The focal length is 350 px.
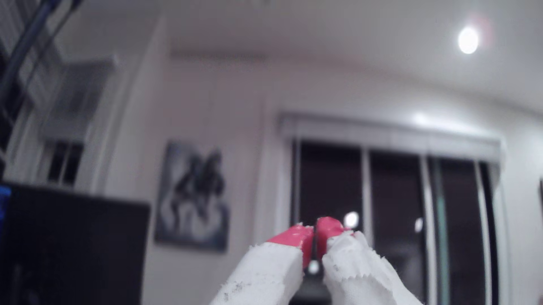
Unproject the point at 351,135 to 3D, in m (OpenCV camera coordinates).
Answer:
(0.356, -0.132, 1.864)

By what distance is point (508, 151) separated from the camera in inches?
71.72

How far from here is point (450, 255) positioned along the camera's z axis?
63.77 inches

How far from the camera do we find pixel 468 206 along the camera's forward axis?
5.712 ft

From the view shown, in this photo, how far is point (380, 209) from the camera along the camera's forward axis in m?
1.73

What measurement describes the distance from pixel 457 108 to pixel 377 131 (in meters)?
0.61

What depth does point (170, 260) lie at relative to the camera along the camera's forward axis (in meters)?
1.53

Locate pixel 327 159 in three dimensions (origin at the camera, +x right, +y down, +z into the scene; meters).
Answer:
(0.223, -0.003, 1.831)

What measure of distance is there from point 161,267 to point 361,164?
1156 millimetres

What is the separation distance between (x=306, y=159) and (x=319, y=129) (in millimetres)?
177

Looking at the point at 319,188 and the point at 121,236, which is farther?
the point at 319,188

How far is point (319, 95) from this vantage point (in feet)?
6.40

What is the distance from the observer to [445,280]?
61.44 inches

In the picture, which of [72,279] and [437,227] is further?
[437,227]

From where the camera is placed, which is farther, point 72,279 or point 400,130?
point 400,130

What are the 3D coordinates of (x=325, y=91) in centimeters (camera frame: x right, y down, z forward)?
(22.8, -38.9, 196.1)

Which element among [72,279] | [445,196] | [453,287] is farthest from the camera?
[445,196]

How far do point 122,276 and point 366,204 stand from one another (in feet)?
4.41

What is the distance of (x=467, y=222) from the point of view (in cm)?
170.0

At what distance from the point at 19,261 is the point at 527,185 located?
99.76 inches

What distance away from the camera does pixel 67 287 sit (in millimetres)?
588

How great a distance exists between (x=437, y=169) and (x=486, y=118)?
56.2 centimetres

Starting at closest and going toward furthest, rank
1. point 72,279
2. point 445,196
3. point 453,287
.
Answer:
point 72,279 → point 453,287 → point 445,196
